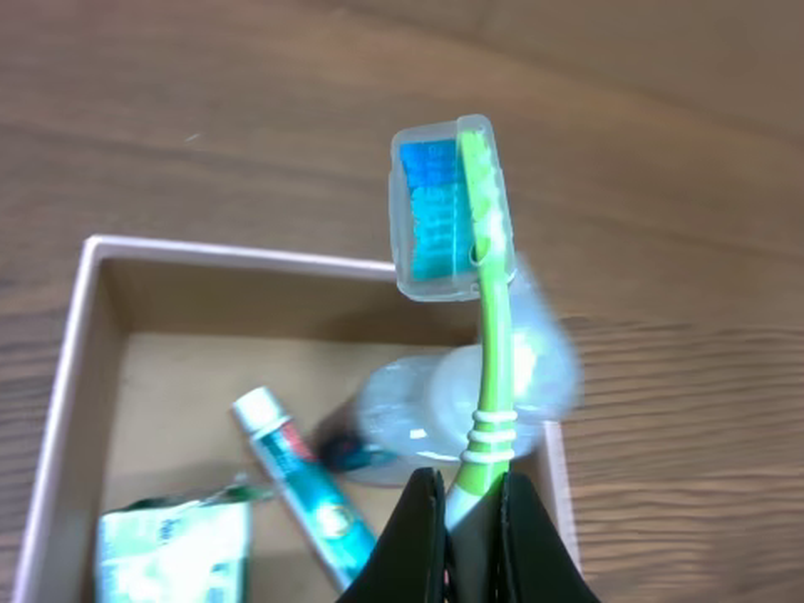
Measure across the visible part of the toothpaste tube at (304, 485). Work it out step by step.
Physical size ≈ 2.2 cm
Endpoints: (286, 497), (326, 472)
Size in pixels = sqrt((326 - 286)^2 + (497 - 472)^2) = 47 px
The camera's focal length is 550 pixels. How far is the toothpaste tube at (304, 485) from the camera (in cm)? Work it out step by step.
Depth = focal length * physical size / size in pixels = 550 * 2.2 / 47 = 25.7 cm
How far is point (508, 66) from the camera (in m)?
0.476
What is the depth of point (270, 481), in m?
0.276
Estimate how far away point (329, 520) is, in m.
0.262
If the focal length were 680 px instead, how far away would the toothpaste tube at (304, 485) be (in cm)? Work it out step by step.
Depth = focal length * physical size / size in pixels = 680 * 2.2 / 47 = 31.8 cm
